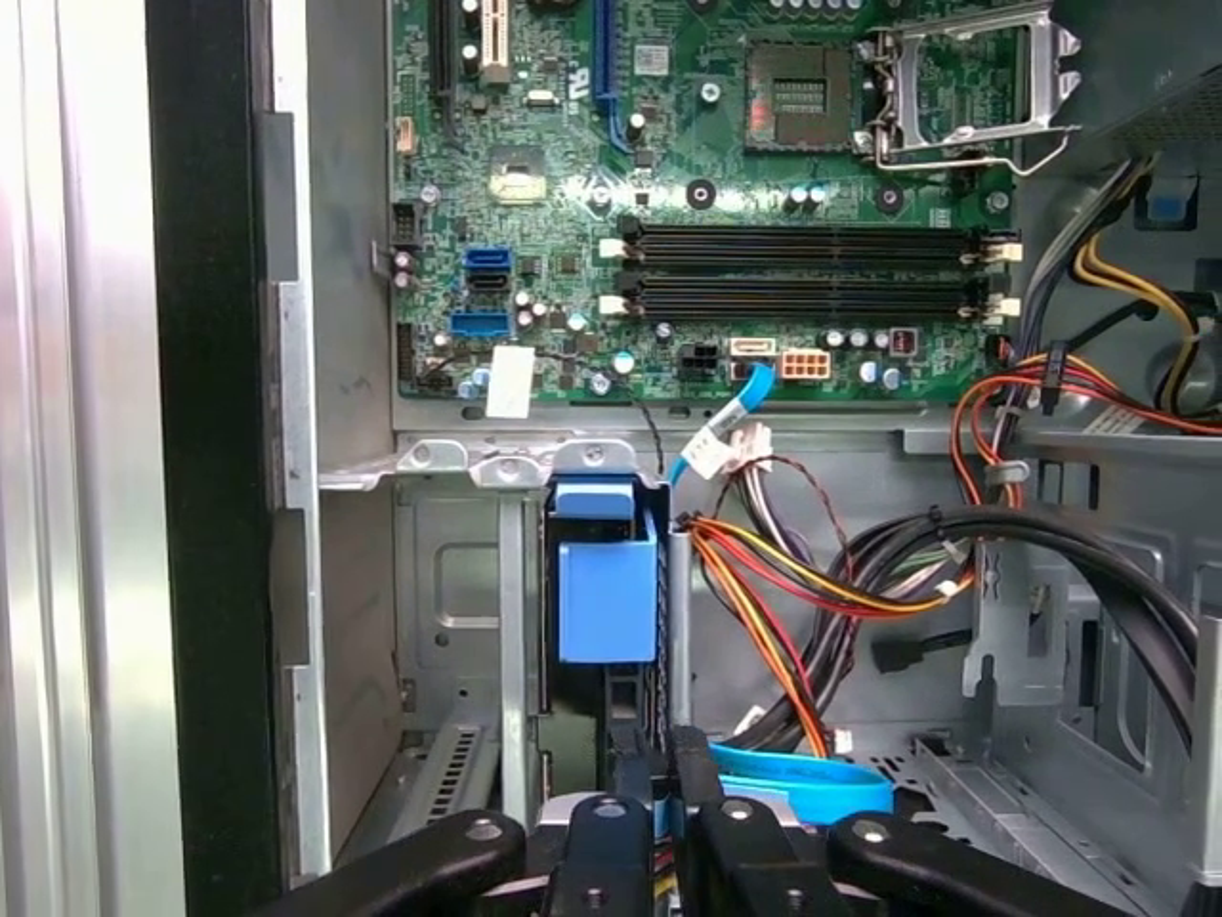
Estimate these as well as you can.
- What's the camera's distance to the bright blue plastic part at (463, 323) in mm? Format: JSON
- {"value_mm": 290}
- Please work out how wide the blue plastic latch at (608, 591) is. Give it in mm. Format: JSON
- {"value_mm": 21}
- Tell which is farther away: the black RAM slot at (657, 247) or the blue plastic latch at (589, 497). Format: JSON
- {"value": "black RAM slot"}
